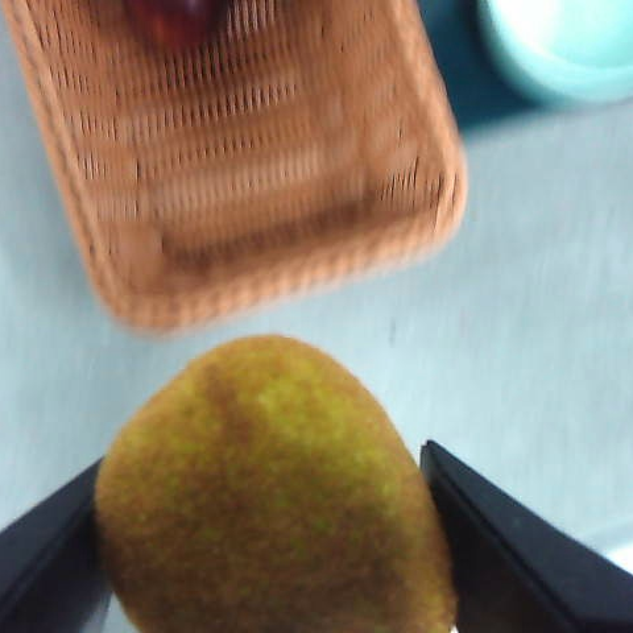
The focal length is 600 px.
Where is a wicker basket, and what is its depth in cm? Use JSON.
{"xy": [271, 161], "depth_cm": 35.3}
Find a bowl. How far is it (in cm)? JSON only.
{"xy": [563, 52], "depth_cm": 35.9}
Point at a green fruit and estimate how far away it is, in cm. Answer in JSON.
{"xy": [264, 507], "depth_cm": 8.4}
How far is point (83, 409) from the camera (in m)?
0.353
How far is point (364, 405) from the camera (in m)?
0.098
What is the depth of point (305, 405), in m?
0.092
